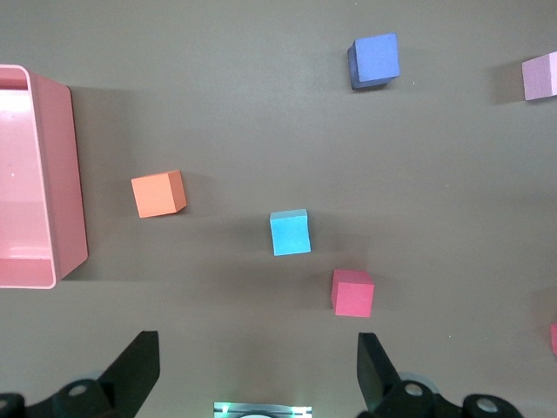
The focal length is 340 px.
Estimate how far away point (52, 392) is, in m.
0.671
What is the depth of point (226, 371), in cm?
65.5
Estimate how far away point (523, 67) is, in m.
0.533
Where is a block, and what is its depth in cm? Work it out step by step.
Location: (159, 193)
Opposite edges: (135, 199), (183, 189)
Span in the image = sqrt((183 - 135)**2 + (199 - 189)**2) = 49 px
True span ~ 7.7 cm
Distance = focal length * true span / span in the image = 340 * 7.7 / 49 = 53.4 cm
